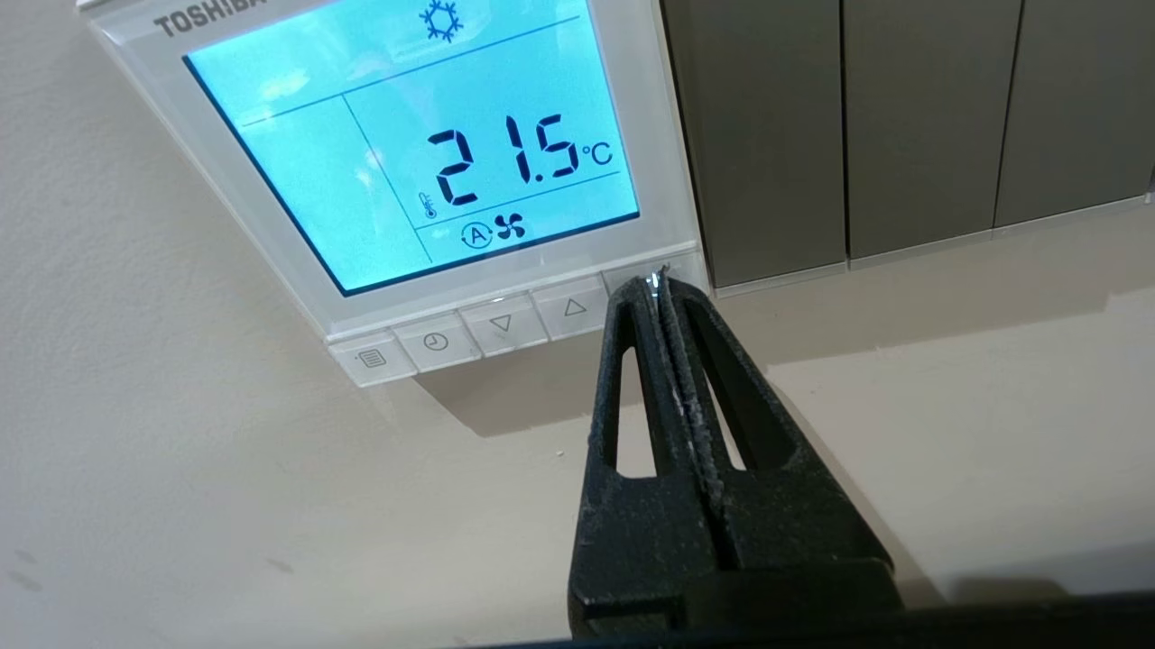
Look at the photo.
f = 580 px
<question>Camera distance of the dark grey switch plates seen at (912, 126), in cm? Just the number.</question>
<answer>10.1</answer>
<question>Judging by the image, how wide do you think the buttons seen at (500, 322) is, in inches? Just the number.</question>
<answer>0.6</answer>
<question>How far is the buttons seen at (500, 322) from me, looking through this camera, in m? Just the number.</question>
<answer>0.121</answer>
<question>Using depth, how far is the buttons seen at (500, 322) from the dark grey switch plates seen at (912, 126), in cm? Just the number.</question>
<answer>8.5</answer>
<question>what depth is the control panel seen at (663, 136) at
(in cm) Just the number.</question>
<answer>9.8</answer>
